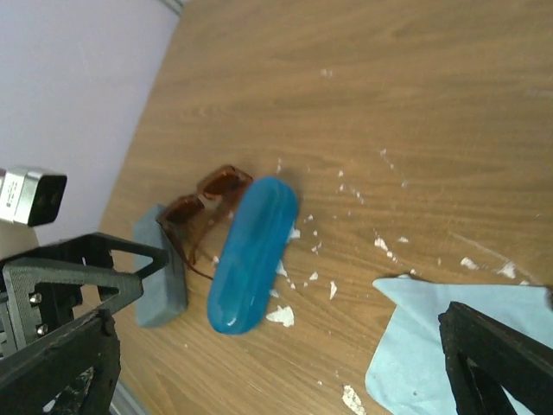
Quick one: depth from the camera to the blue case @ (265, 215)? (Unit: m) 0.329m
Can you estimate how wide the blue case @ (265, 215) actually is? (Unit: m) 0.055m
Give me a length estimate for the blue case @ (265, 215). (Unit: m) 0.156m
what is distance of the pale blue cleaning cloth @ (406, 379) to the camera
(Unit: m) 0.240m
